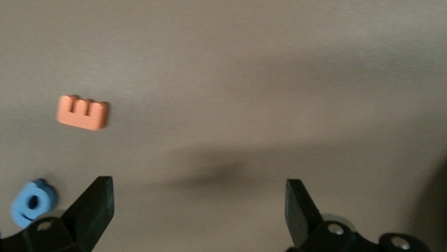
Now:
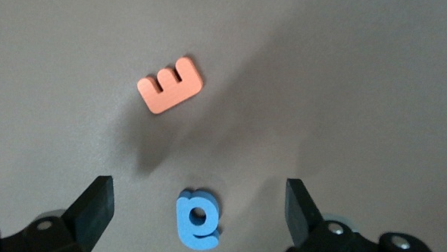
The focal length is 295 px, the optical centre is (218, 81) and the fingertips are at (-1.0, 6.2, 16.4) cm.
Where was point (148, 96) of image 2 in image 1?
[61, 108]
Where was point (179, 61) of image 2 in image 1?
[96, 103]
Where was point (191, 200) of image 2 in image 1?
[37, 189]
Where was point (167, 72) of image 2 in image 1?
[83, 104]
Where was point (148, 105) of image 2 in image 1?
[57, 113]
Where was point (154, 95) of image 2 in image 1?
[65, 110]
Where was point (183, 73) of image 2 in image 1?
[93, 112]
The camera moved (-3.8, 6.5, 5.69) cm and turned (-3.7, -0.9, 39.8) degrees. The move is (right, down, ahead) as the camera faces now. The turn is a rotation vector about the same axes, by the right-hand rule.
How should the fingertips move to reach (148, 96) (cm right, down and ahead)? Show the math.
In image 1: (61, 108)
Lens distortion: small
Corrected for the turn = (61, 108) rotated by (3.7, 0.9, -39.8) degrees = (115, 181)
Disparity in y = 181 − 96 = 85 px
Pixels from centre = 181 − 81 = 100 px
Depth = (focal length × move down − pixels from centre × move ahead) ÷ disparity = (295 × 6.5 − 100 × 5.69) ÷ 85 = (1917.5 − 569) ÷ 85 = 1348.5 ÷ 85 = 15.9 cm
Right of the camera = (x − centre x) × depth ÷ focal length = (148 − 218) × 15.9 ÷ 295 = -3.8 cm
Down from the camera = (y − centre y) × depth ÷ focal length = (96 − 81) × 15.9 ÷ 295 = 0.8 cm
From the fingertips = (right, down, depth) − fingertips = (-3.8, 0.8, 15.9) − (-1.0, 6.2, 16.4) = (-2.8, -5.4, -0.5) cm
If I closed now, would that point be between the fingertips? no
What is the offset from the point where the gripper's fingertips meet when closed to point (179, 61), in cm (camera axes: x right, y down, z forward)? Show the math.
In image 1: (96, 103)
Lens distortion: small
Corrected for the turn = (96, 103) rotated by (3.7, 0.9, -39.8) degrees = (138, 155)
Disparity in y = 155 − 61 = 94 px
Pixels from centre = 155 − 81 = 74 px
Depth = (focal length × move down − pixels from centre × move ahead) ÷ disparity = (295 × 6.5 − 74 × 5.69) ÷ 94 = (1917.5 − 421.06) ÷ 94 = 1496.44 ÷ 94 = 15.9 cm
Right of the camera = (x − centre x) × depth ÷ focal length = (179 − 218) × 15.9 ÷ 295 = -2.1 cm
Down from the camera = (y − centre y) × depth ÷ focal length = (61 − 81) × 15.9 ÷ 295 = -1.1 cm
From the fingertips = (right, down, depth) − fingertips = (-2.1, -1.1, 15.9) − (-1.0, 6.2, 16.4) = (-1.1, -7.3, -0.5) cm
If I closed now, would that point be between the fingertips? no
